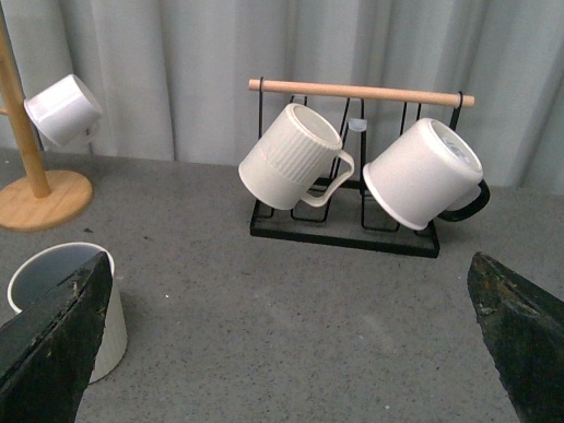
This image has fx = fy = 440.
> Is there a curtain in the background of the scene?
Yes, there is.
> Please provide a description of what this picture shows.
The picture shows white mugs on a grey surface, with two resting on a black rack, one hanging from a wooden stand and one standing at the lower left, while dark gripper fingers appear at both sides and a grey curtain hangs behind.
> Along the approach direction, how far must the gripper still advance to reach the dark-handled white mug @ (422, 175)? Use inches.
11.6
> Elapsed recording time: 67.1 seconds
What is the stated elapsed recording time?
67.1 seconds
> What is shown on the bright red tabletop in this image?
The tabletop is grey rather than bright red, and it holds white mugs, a black rack and a wooden stand.
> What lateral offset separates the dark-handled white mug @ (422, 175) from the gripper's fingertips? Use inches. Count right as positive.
6.6
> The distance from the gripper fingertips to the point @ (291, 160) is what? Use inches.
14.3
